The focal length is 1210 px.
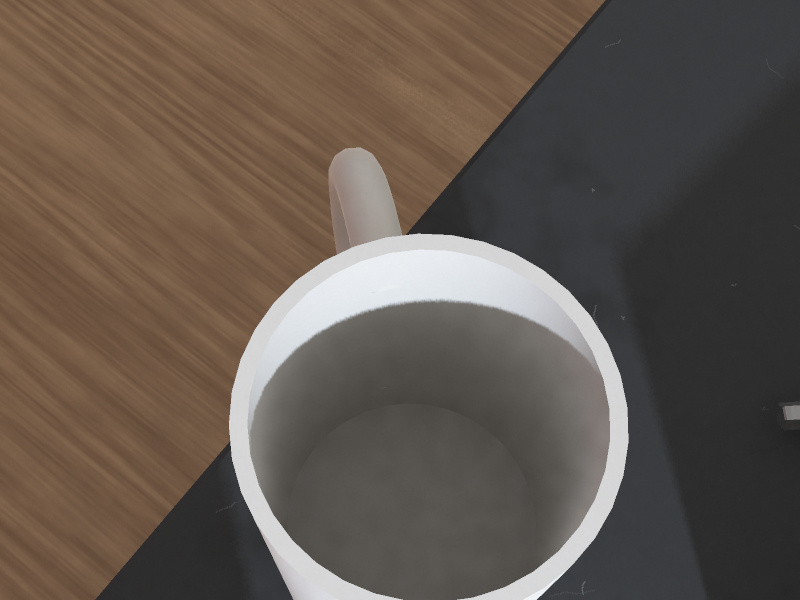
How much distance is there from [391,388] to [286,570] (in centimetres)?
8.5

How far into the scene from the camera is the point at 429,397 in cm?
29.4

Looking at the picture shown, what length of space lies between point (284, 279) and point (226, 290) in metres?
0.05

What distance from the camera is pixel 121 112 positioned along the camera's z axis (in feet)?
3.34

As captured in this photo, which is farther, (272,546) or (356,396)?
(356,396)

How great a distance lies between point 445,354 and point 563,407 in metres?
0.04

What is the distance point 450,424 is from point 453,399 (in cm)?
1.1

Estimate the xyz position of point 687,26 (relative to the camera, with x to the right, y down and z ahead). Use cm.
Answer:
(8.2, -7.8, 34.6)

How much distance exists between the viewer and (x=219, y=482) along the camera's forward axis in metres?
0.30

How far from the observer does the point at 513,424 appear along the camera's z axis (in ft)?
0.91

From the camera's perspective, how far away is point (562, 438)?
0.799 feet

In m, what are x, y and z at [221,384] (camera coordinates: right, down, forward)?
(-0.138, 0.065, 0.937)

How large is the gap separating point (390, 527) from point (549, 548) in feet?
0.17

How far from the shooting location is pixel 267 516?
0.19 metres

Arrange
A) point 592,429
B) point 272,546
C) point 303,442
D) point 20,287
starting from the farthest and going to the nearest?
1. point 20,287
2. point 303,442
3. point 592,429
4. point 272,546

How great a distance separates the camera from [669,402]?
30.6 centimetres

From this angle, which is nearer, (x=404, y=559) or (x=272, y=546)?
(x=272, y=546)

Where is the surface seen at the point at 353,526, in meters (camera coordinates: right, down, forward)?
(-0.011, 0.054, 0.289)

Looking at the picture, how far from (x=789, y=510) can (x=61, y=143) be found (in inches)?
32.42

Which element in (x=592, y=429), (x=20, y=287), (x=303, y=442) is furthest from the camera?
(x=20, y=287)

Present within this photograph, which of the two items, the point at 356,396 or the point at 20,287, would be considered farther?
the point at 20,287

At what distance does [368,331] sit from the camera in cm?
24.4

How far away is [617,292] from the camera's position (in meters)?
0.32
